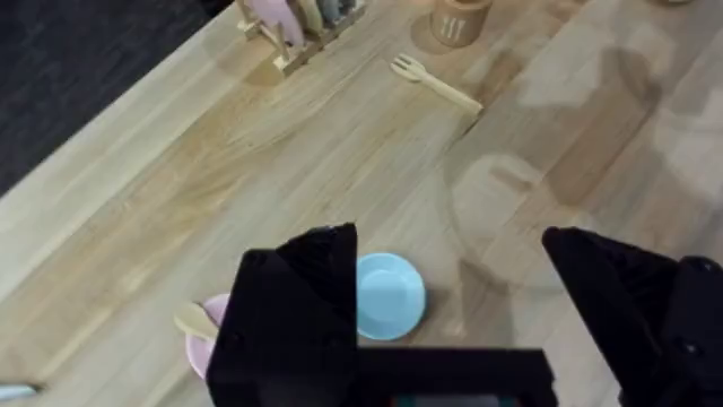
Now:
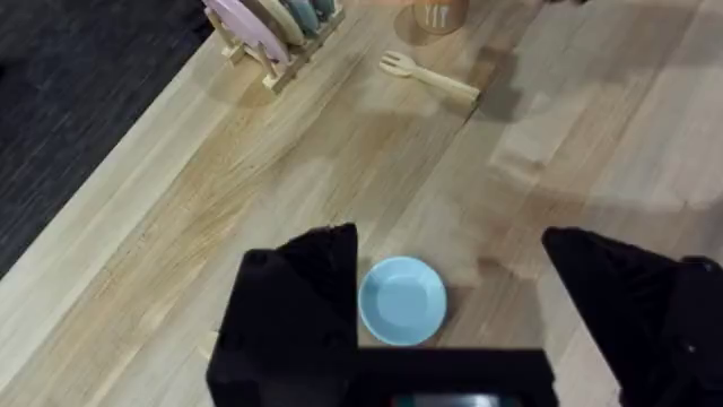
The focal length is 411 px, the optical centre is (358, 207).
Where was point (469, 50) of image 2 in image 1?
[478, 66]
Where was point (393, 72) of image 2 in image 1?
[403, 75]
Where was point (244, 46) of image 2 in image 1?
[260, 24]
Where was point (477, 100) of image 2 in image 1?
[478, 114]
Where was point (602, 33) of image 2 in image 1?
[604, 70]
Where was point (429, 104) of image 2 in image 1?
[433, 111]
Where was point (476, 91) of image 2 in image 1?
[479, 106]
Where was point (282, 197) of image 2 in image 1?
[277, 179]
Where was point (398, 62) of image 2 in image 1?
[409, 66]
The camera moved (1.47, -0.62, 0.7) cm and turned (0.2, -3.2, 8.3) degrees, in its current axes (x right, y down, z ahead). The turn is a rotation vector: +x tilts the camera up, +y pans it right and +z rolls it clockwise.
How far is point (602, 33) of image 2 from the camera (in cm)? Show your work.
In image 1: (604, 70)
Lens distortion: small
With the camera's turn undone = (604, 70) rotated by (-0.2, 3.2, -8.3) degrees = (612, 30)
Shift in x = 612 - 602 = 10 px
Pixels from centre = 612 - 358 = 254 px
Depth = (focal length × move right - pixels from centre × move ahead) / shift = (411 × 1.47 - 254 × 0.7) / 10 = (604.17 - 177.8) / 10 = 426.37 / 10 = 42.6 cm
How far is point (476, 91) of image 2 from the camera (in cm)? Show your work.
In image 1: (479, 106)
Lens distortion: small
With the camera's turn undone = (479, 106) rotated by (-0.2, 3.2, -8.3) degrees = (488, 87)
Shift in x = 488 - 476 = 12 px
Pixels from centre = 488 - 358 = 130 px
Depth = (focal length × move right - pixels from centre × move ahead) / shift = (411 × 1.47 - 130 × 0.7) / 12 = (604.17 - 91) / 12 = 513.17 / 12 = 42.8 cm
